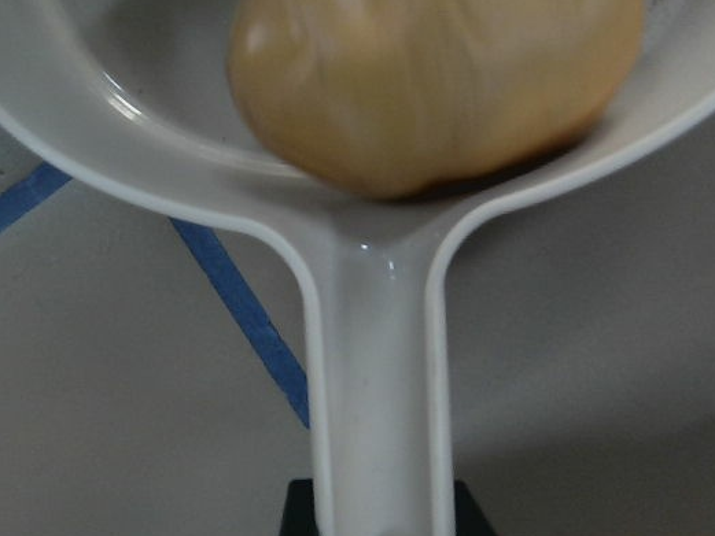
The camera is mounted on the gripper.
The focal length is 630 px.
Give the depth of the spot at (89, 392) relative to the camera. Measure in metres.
Maybe 0.211 metres.
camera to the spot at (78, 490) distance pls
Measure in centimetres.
Roughly 21.6 centimetres.
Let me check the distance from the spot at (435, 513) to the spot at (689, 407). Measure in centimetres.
Roughly 10.6 centimetres in a straight line.
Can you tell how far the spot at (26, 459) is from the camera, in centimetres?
Looks like 21.7 centimetres.
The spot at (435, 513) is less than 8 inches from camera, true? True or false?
True
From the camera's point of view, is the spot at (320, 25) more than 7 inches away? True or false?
False
